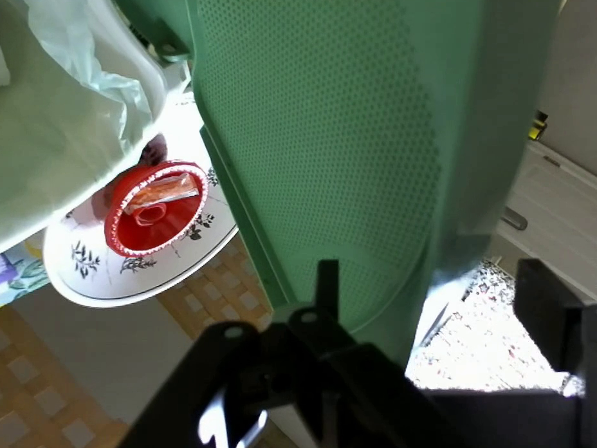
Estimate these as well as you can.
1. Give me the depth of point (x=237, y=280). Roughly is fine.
Its depth is about 1121 millimetres.
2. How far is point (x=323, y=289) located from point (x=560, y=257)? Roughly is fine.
2474 millimetres
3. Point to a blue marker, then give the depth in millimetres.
There isn't a blue marker in this view.
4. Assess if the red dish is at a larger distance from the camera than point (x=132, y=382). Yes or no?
No.
